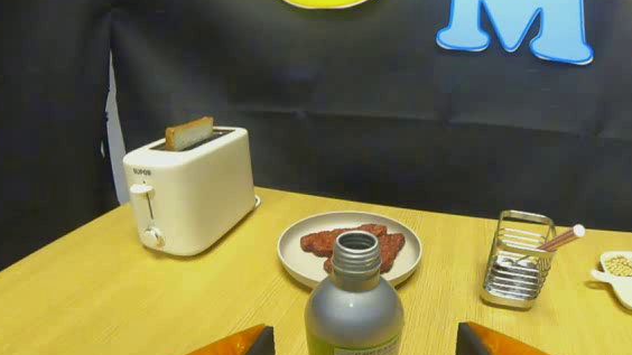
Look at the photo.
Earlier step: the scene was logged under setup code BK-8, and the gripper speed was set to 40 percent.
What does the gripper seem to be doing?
It seems to be reaching for or holding the open grey bottle between its fingers.
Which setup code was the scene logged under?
The scene was logged under setup code BK-8.
Say how far the light wooden table at [115, 308] is from the black cloth wall at [428, 106]. Answer in cm.
approx. 66.3 centimeters
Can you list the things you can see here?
I can see a toaster with bread in it, a plate of reddish-brown food, an open grey bottle, a metal wire holder with sticks in it, a white dish of small beige pieces, a wooden table, a black backdrop with blue and yellow shapes, and two orange and black gripper tips.
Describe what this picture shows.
A gripper faces an open grey bottle on a light wooden table, with a plate of food, a toaster and a metal holder around it and a black backdrop behind.
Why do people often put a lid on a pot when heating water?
A lid keeps heat and steam in, so the water boils sooner.
please estimate depth for the spot at [593, 33]
Answer in cm.
approx. 51.4 centimeters
